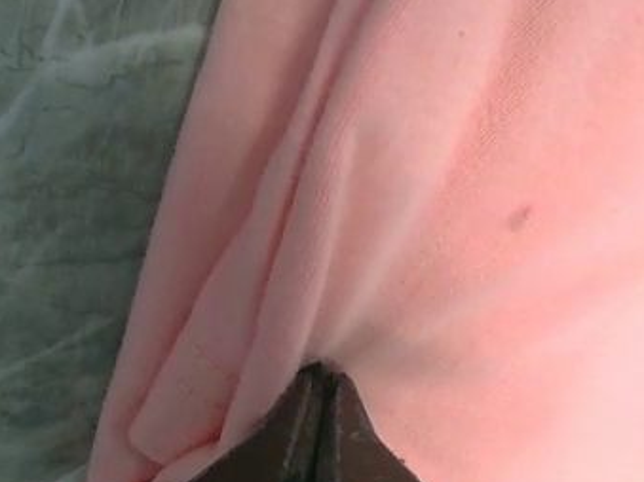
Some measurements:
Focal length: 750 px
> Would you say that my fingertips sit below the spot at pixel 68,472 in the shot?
No.
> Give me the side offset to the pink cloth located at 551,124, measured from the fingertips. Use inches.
1.6 inches to the right to line up with the pink cloth located at 551,124.
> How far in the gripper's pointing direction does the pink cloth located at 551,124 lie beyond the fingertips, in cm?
Looks like 3.1 centimeters.
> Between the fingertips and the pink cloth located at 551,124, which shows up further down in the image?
The fingertips are further down in the image.
